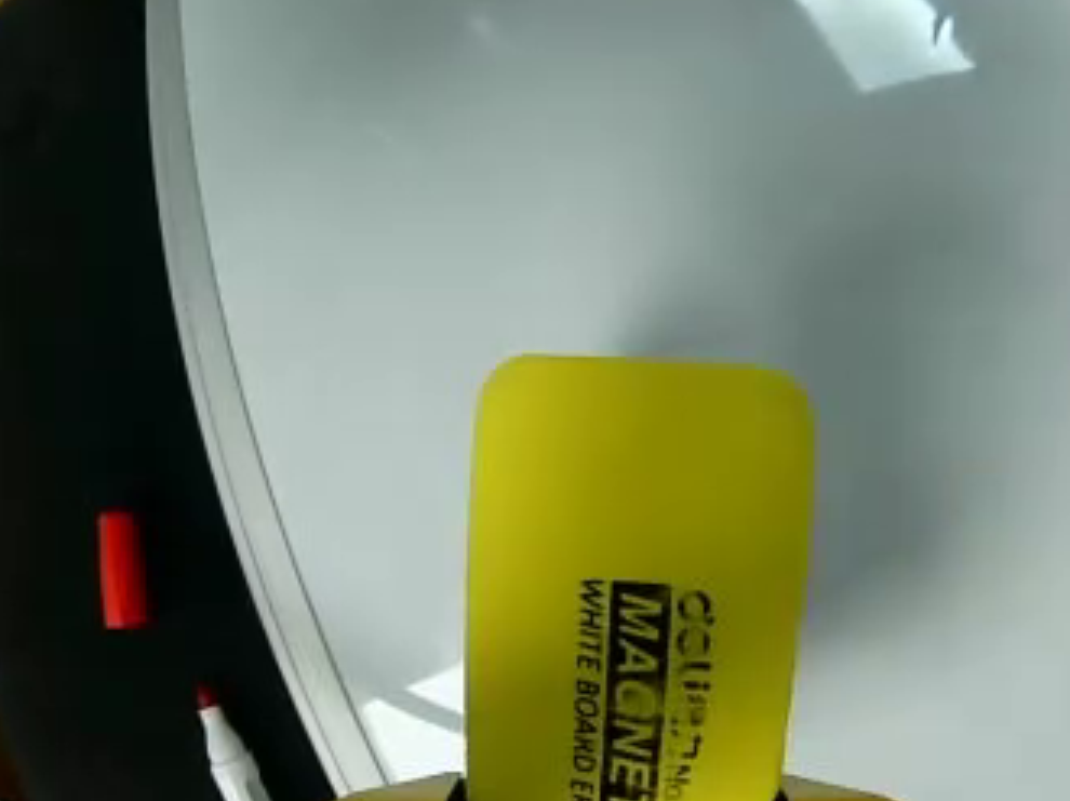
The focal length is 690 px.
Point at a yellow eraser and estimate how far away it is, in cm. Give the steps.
Location: (640, 488)
Endpoints: (469, 678), (790, 693)
Size in pixels = √((790 - 469)² + (693 - 678)²) = 321 px
True size ≈ 4.3 cm
Distance = focal length × true size / size in pixels = 690 × 4.3 / 321 = 9.2 cm
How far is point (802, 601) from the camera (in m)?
0.087
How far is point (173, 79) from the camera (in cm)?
18.8
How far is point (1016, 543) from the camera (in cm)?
17.6
